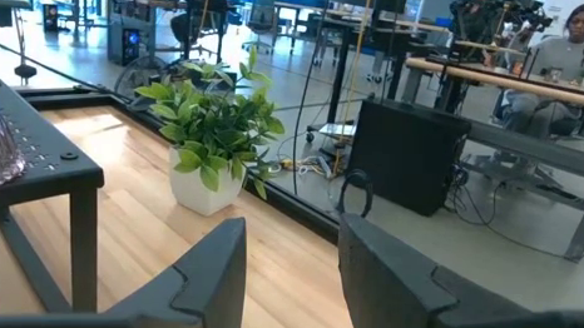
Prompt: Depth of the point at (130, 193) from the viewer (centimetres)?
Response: around 47.8 centimetres

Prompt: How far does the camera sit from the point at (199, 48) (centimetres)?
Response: around 460.7 centimetres

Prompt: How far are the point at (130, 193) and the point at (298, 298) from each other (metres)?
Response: around 0.246 metres

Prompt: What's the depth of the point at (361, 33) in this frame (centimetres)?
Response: around 254.6 centimetres

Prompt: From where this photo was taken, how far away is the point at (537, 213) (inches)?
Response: around 110.5 inches

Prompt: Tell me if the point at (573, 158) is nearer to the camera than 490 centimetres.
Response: yes

